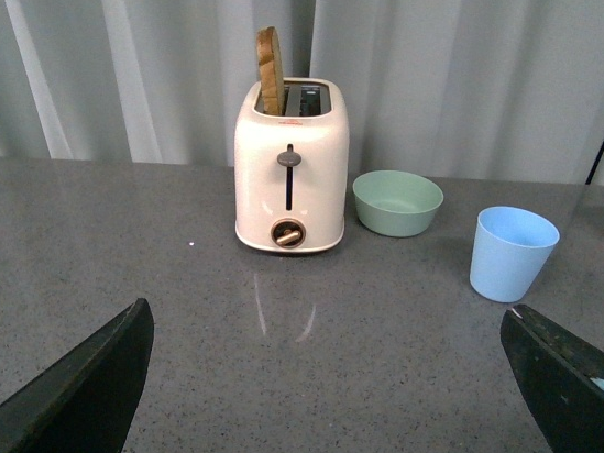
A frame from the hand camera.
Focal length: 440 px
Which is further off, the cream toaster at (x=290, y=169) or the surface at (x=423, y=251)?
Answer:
surface at (x=423, y=251)
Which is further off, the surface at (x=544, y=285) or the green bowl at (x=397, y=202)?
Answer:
green bowl at (x=397, y=202)
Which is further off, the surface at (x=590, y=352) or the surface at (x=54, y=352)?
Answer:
surface at (x=54, y=352)
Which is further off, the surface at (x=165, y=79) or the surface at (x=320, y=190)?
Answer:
surface at (x=165, y=79)
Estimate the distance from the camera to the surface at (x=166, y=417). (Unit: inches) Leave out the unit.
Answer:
13.6
